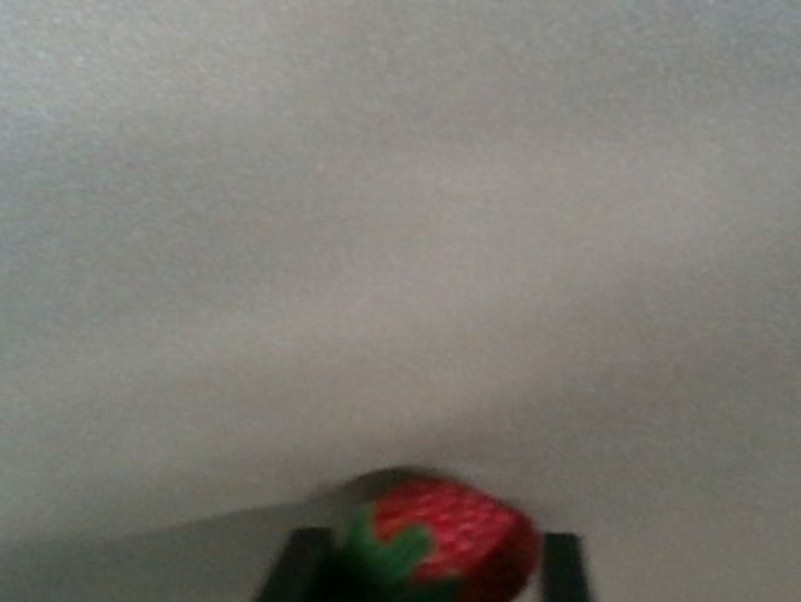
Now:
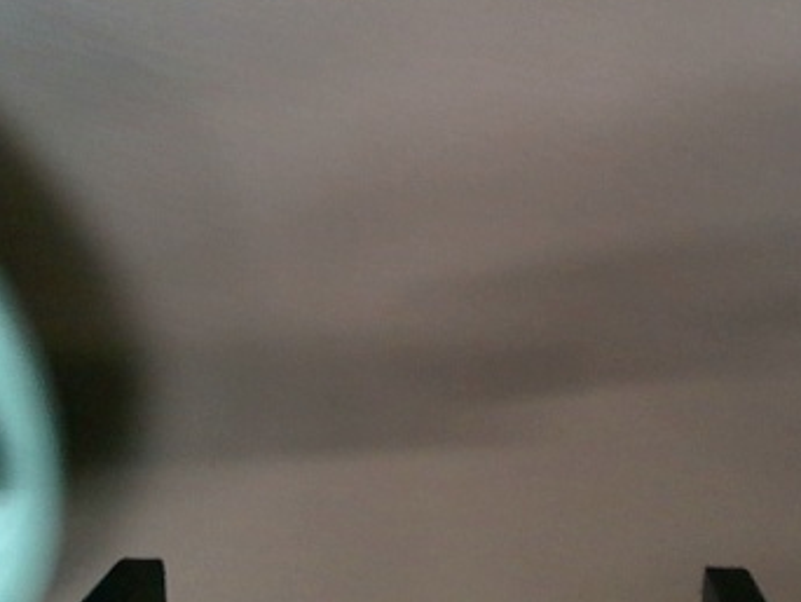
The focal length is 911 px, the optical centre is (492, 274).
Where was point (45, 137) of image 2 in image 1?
out of view
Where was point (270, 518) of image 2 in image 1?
out of view
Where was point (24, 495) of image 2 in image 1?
out of view
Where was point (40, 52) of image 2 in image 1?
out of view
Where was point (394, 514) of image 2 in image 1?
out of view
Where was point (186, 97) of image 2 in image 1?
out of view
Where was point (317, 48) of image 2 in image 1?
out of view
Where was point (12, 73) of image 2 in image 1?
out of view
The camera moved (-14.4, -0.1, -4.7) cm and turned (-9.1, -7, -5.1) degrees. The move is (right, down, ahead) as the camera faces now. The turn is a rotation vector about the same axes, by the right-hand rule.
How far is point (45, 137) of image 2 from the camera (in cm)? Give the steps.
Match in image 1: out of view, so can't triangulate
Depth ≈ 20.9 cm
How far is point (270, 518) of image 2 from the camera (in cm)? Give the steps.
Match in image 1: out of view, so can't triangulate
Depth ≈ 24.9 cm
